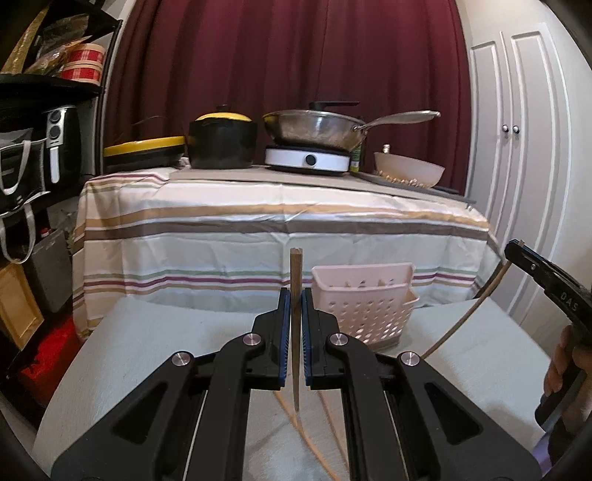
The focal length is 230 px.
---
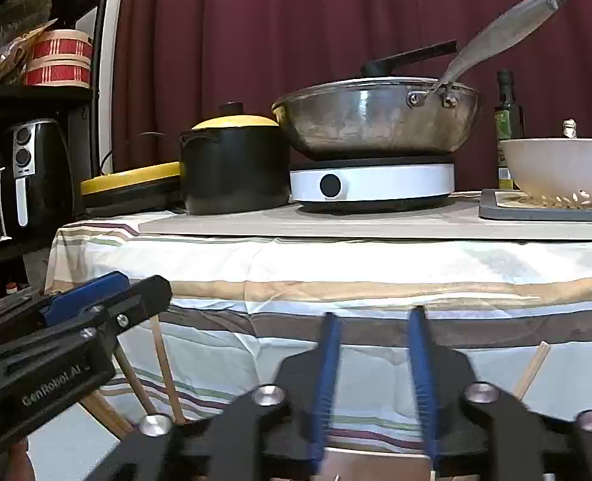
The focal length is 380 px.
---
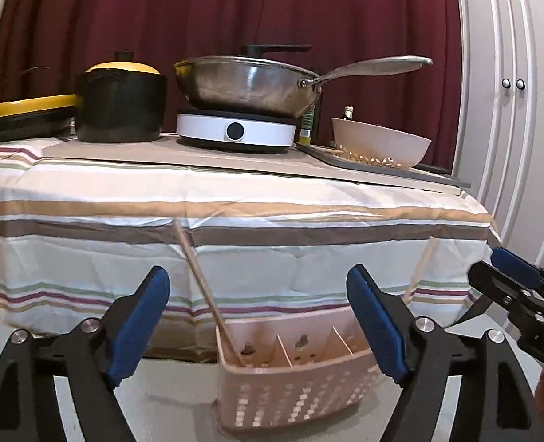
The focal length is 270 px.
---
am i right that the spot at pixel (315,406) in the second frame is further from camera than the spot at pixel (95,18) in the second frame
No

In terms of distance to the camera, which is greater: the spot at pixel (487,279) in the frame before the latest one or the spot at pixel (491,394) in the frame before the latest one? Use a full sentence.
Out of the spot at pixel (487,279) in the frame before the latest one and the spot at pixel (491,394) in the frame before the latest one, the one further from the camera is the spot at pixel (487,279) in the frame before the latest one.

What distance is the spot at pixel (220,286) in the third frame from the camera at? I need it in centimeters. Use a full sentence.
The depth of the spot at pixel (220,286) in the third frame is 40.2 cm.

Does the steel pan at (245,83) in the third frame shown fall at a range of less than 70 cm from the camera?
Yes

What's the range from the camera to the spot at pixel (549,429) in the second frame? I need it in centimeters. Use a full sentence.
Seen from the camera, the spot at pixel (549,429) in the second frame lies at a depth of 6.2 cm.

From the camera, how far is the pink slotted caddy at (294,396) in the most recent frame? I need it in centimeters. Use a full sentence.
The pink slotted caddy at (294,396) in the most recent frame appears at a camera distance of 21.6 cm.

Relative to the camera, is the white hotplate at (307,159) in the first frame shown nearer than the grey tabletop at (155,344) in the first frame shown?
No

